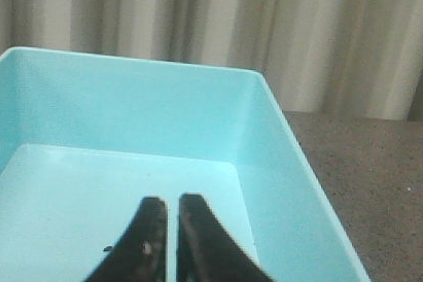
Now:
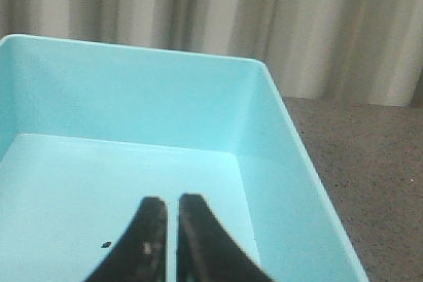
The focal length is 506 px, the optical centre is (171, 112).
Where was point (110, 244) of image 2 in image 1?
[111, 247]
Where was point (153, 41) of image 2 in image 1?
[154, 51]
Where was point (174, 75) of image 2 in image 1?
[173, 85]
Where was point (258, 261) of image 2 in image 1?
[258, 263]
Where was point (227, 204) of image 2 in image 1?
[227, 211]
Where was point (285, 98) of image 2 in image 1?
[284, 110]
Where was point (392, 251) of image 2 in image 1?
[390, 256]
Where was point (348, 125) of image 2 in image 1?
[345, 136]
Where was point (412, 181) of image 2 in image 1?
[409, 190]
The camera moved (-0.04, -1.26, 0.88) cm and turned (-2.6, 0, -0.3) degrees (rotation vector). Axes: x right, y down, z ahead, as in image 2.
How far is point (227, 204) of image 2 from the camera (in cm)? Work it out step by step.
Same point in image 1: (227, 211)
Lens distortion: small
Corrected for the turn = (227, 211) rotated by (2.6, 0, 0.3) degrees = (226, 188)
Shift in y = 188 − 204 = -16 px
Pixels from centre = 188 − 112 = 76 px
Depth = (focal length × move down − pixels from centre × move ahead) / shift = (506 × (-1.26) − 76 × 0.88) / (-16) = (-637.56 − 66.88) / (-16) = -704.44 / (-16) = 44.0 cm
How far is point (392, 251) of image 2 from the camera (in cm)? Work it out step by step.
Same point in image 1: (390, 256)
Lens distortion: small
Corrected for the turn = (390, 256) rotated by (2.6, 0, 0.3) degrees = (387, 233)
Shift in y = 233 − 251 = -18 px
Pixels from centre = 233 − 112 = 121 px
Depth = (focal length × move down − pixels from centre × move ahead) / shift = (506 × (-1.26) − 121 × 0.88) / (-18) = (-637.56 − 106.48) / (-18) = -744.04 / (-18) = 41.3 cm
